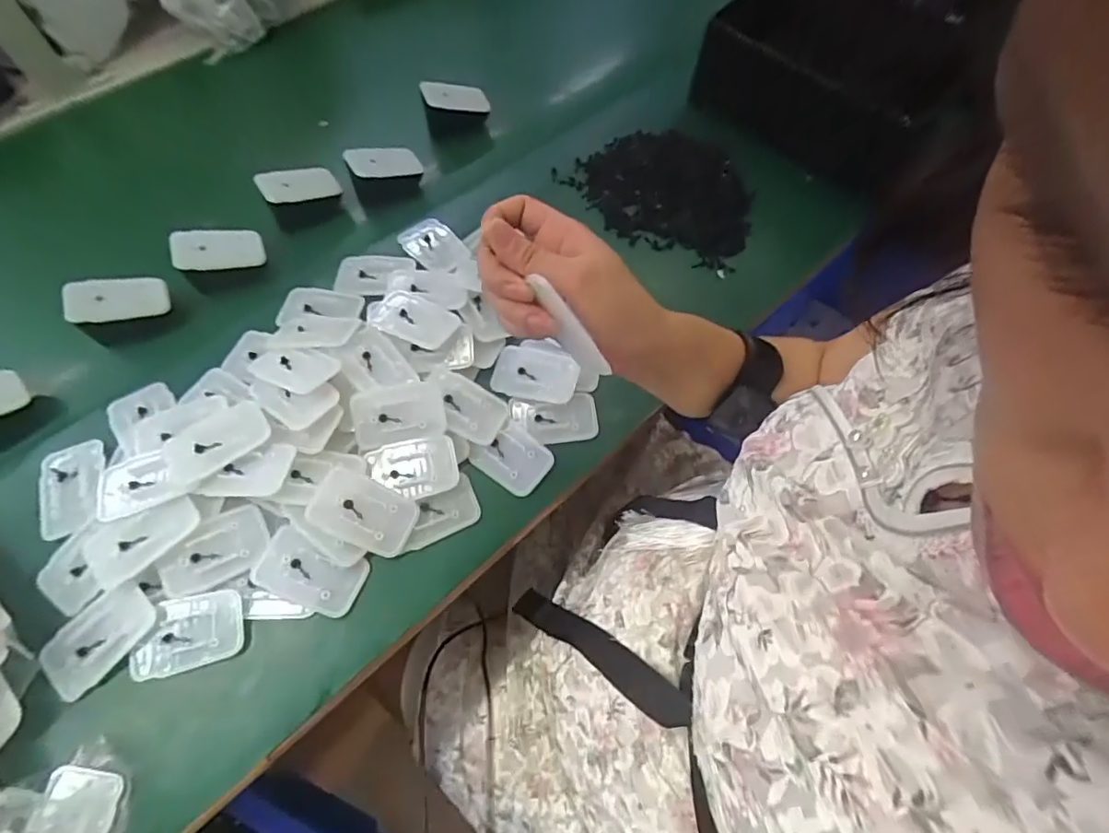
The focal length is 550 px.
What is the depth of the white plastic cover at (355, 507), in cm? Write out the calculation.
Opposite edges: (316, 488), (410, 535)
True span ~ 7.6 cm
Apparent span = sqrt((410 - 316)**2 + (535 - 488)**2) = 105 px
Distance from the camera = focal length * true span / apparent span = 550 * 7.6 / 105 = 39.8 cm
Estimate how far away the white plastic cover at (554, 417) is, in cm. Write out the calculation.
Opposite edges: (511, 420), (597, 413)
True span ~ 7.0 cm
Apparent span = sqrt((597 - 511)**2 + (420 - 413)**2) = 86 px
Distance from the camera = focal length * true span / apparent span = 550 * 7.0 / 86 = 44.8 cm
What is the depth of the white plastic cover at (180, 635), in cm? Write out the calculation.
Opposite edges: (129, 656), (245, 632)
True span ~ 7.8 cm
Apparent span = sqrt((245 - 129)**2 + (656 - 632)**2) = 118 px
Distance from the camera = focal length * true span / apparent span = 550 * 7.8 / 118 = 36.4 cm
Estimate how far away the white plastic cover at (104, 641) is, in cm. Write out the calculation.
Opposite edges: (48, 680), (148, 599)
True span ~ 8.4 cm
Apparent span = sqrt((148 - 48)**2 + (680 - 599)**2) = 129 px
Distance from the camera = focal length * true span / apparent span = 550 * 8.4 / 129 = 35.8 cm
